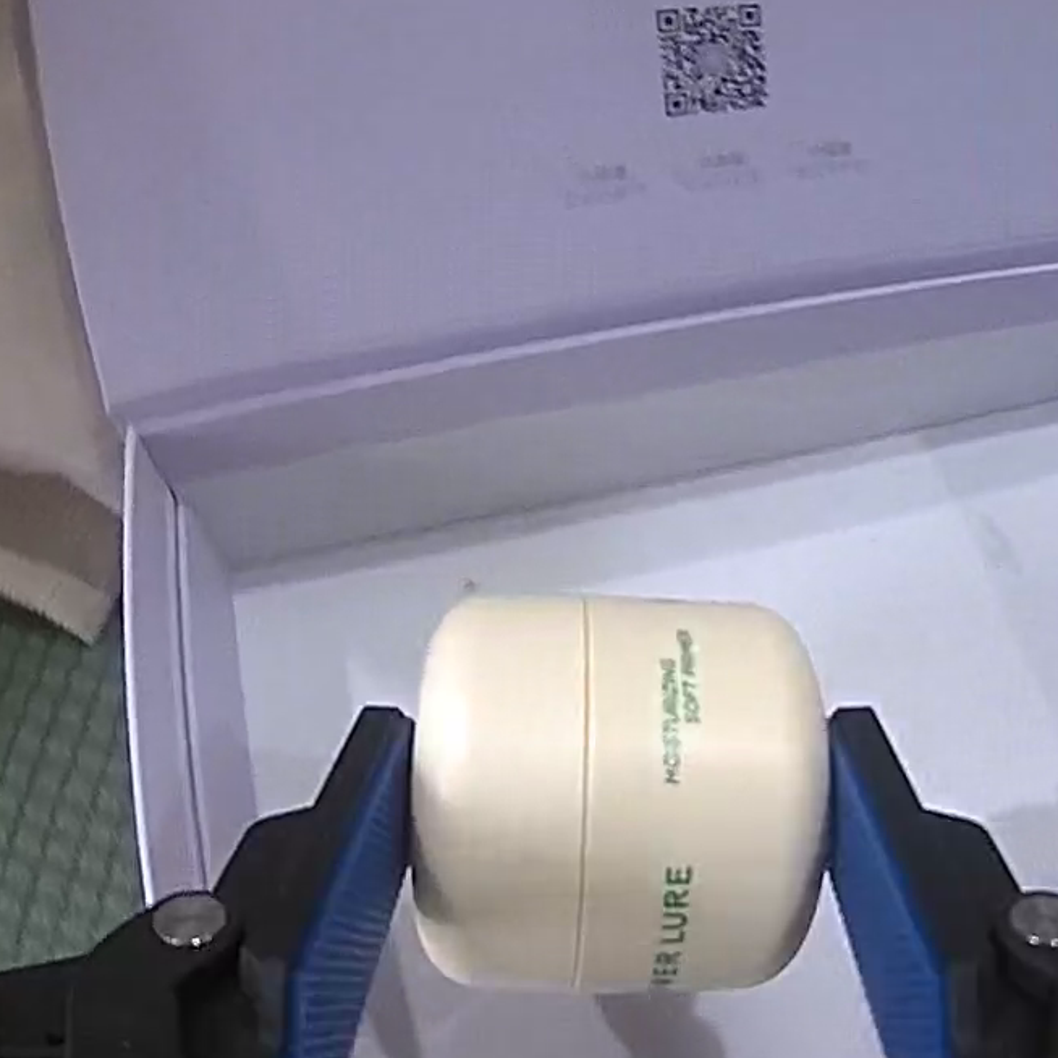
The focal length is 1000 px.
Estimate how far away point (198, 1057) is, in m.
0.058
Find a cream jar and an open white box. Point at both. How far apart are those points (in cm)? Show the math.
Cream jar: at (607, 793), depth ≈ 9.6 cm
Open white box: at (987, 528), depth ≈ 21.3 cm
Difference across the image ≈ 8.6 cm
Depth difference = 21.3 − 9.6 = 11.7 cm
Total distance = √(difference across the image² + depth difference²) = √(8.6² + 11.7²) = 14.5 cm
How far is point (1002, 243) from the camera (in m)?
0.180
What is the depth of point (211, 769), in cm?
15.1
